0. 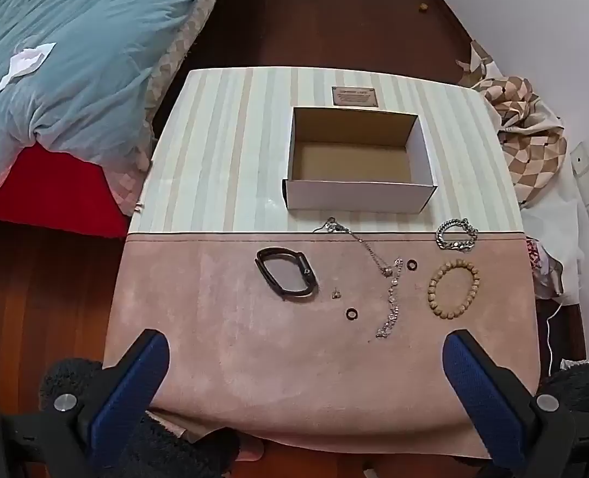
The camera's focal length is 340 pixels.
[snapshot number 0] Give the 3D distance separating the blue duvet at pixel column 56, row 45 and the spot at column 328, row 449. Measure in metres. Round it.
Approximately 0.74 meters.

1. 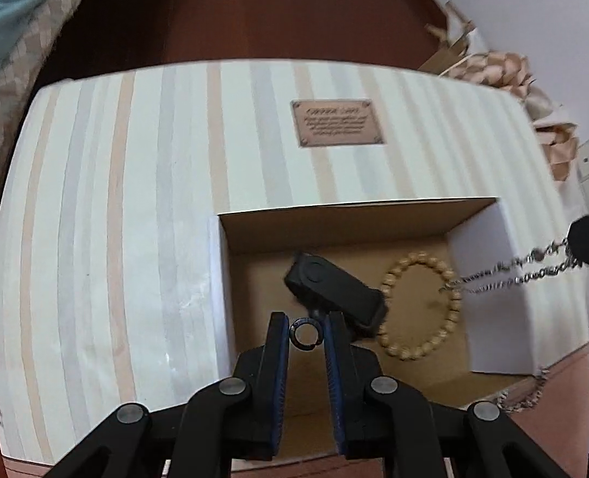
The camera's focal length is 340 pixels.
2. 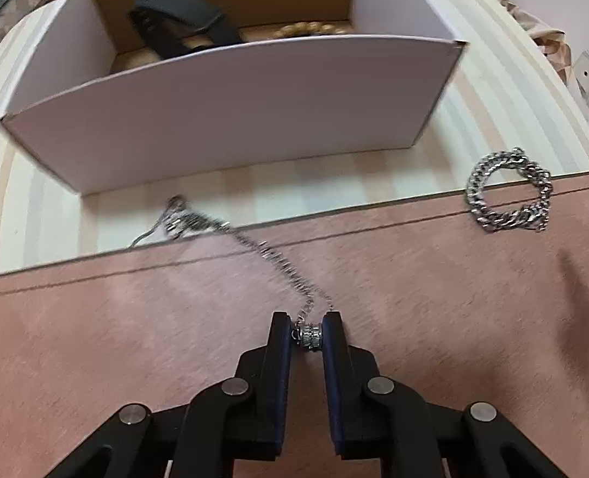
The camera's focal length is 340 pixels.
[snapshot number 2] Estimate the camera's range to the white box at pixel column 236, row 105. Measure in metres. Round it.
Approximately 0.11 meters.

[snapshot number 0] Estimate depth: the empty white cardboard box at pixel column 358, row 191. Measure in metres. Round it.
Approximately 0.39 meters.

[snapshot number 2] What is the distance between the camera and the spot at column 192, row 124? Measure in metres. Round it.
Approximately 0.12 meters.

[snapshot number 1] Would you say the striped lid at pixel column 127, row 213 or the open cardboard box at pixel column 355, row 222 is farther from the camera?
The striped lid.

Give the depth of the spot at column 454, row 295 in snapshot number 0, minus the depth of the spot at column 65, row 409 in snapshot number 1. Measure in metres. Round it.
0.21 meters.

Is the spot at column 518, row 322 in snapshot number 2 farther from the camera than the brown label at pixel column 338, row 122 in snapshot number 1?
No.

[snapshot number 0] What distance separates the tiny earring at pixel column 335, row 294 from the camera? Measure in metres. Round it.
Approximately 0.39 meters.

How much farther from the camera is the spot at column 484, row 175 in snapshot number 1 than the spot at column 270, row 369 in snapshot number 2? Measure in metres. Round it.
0.19 meters.

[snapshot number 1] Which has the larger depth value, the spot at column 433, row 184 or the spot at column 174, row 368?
The spot at column 433, row 184.

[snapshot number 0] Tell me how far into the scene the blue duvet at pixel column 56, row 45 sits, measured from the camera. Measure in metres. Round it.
Approximately 0.39 meters.

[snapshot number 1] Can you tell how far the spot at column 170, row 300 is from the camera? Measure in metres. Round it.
Approximately 0.21 meters.

